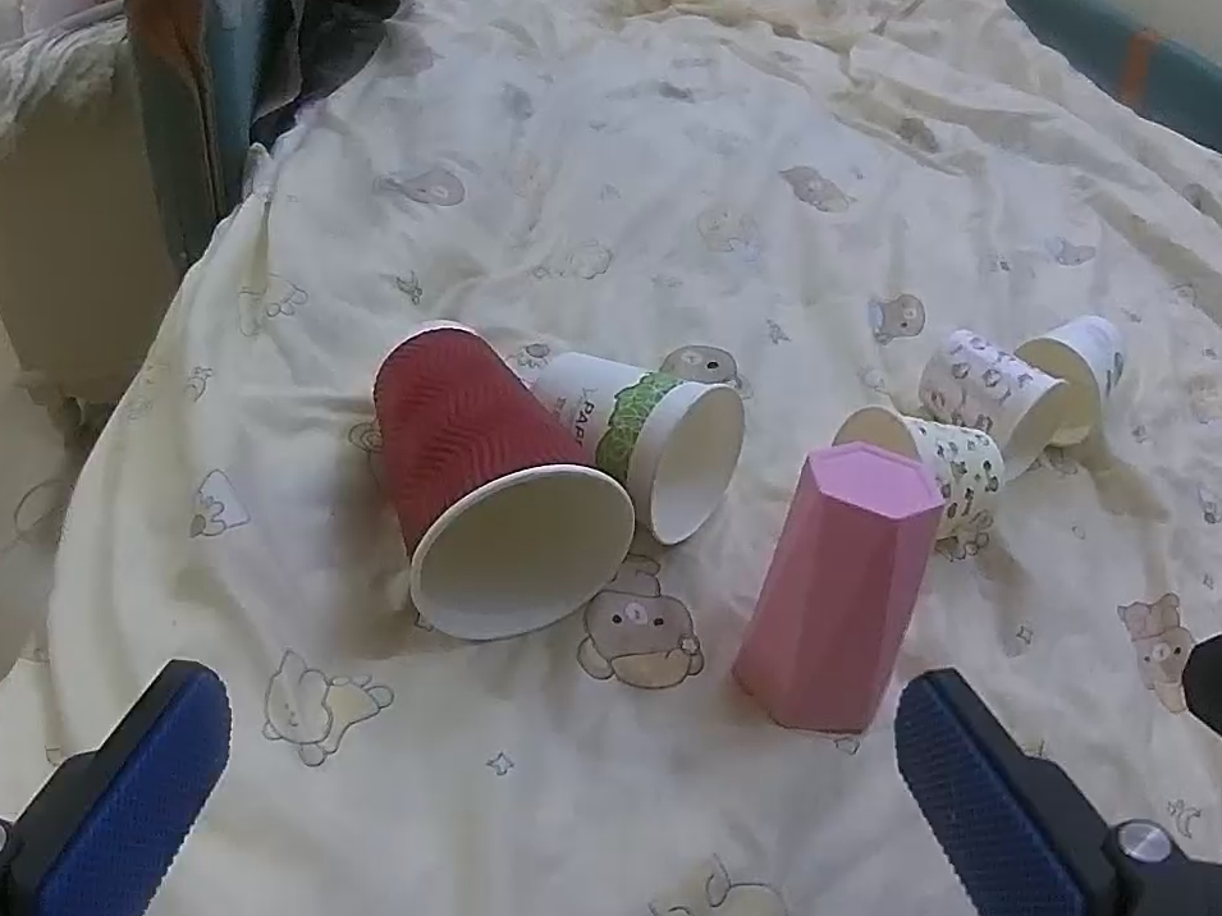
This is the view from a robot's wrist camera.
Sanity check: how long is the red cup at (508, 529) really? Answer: 0.123 metres
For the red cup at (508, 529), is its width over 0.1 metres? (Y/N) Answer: N
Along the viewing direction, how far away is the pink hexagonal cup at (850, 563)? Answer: 0.247 metres
